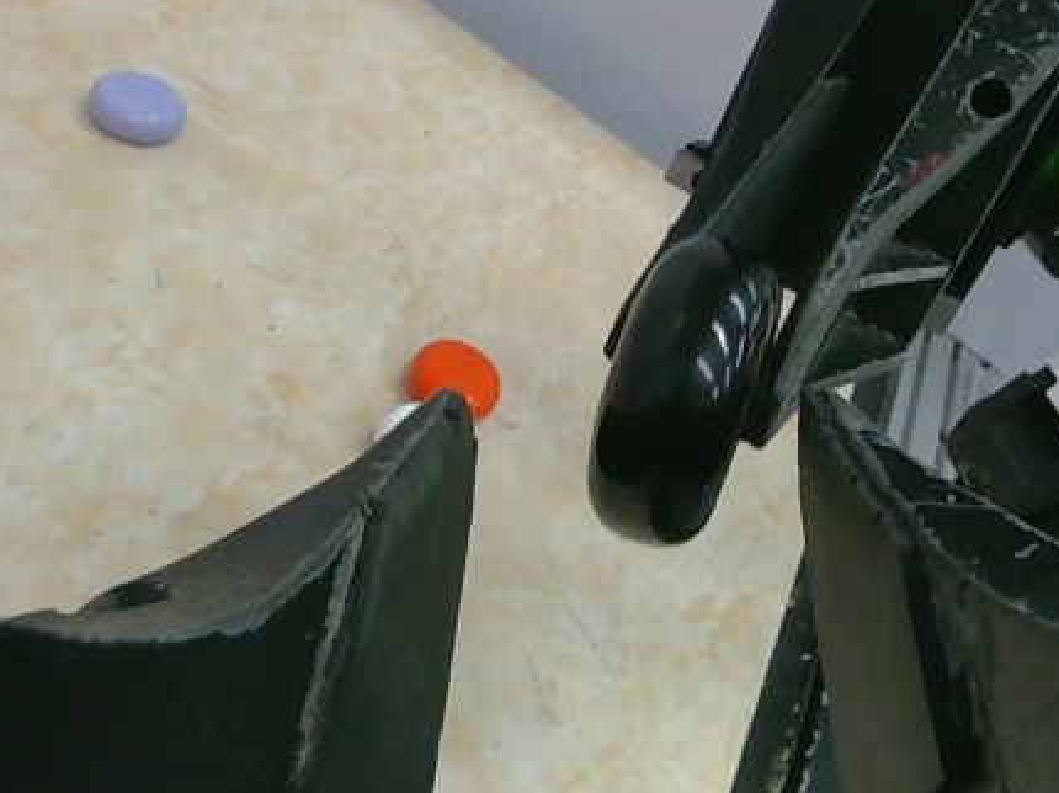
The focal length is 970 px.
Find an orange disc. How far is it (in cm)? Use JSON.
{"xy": [449, 363], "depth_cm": 49.9}
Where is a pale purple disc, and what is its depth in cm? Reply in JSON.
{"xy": [136, 104], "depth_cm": 52.5}
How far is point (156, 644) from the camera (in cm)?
5.3
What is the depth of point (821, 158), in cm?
18.1
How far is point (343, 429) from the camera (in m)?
0.462
